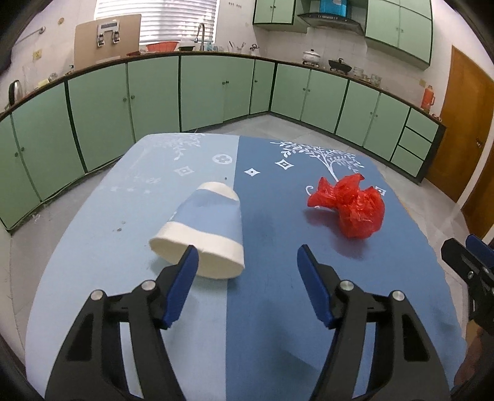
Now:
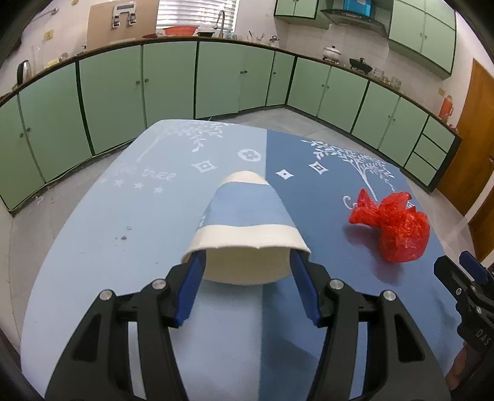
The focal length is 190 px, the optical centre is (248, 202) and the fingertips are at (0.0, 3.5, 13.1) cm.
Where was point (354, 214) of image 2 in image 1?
[311, 198]
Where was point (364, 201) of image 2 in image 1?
[324, 187]
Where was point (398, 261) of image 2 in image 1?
[356, 235]
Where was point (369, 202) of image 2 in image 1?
[329, 188]
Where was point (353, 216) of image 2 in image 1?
[310, 200]
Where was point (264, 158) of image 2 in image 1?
[235, 160]
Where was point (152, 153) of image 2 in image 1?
[141, 164]
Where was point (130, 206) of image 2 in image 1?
[124, 206]
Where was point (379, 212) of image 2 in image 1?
[334, 194]
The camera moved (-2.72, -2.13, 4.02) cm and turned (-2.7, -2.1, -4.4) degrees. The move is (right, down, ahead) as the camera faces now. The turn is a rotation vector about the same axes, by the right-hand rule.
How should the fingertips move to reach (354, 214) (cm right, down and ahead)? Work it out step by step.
Match in image 1: (311, 198)
Lens distortion: too large to triangulate
Estimated depth ≈ 17.7 cm
Right of the camera ≈ 11.2 cm
Down from the camera ≈ 1.3 cm
Offset = (right, down, depth) - fingertips = (11.2, 1.3, 17.7) - (0.0, 3.5, 13.1) = (11.2, -2.2, 4.6) cm
Between the fingers? no
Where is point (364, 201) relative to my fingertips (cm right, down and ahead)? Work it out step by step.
Match in image 1: (324, 187)
Lens distortion: too large to triangulate
Estimated depth ≈ 19.8 cm
Right of the camera ≈ 14.0 cm
Down from the camera ≈ -0.1 cm
Offset = (right, down, depth) - fingertips = (14.0, -0.1, 19.8) - (0.0, 3.5, 13.1) = (14.0, -3.6, 6.7) cm
Between the fingers? no
